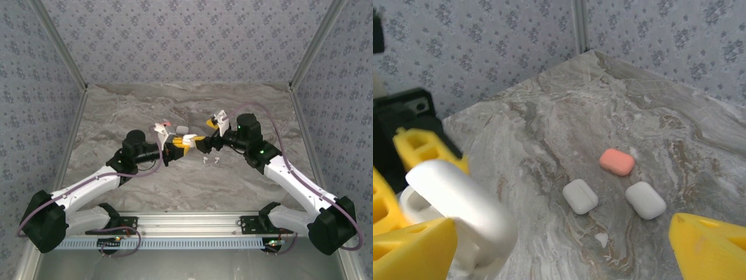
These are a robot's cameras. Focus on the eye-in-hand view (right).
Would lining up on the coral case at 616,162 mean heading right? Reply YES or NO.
YES

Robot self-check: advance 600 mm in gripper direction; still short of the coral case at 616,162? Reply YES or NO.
NO

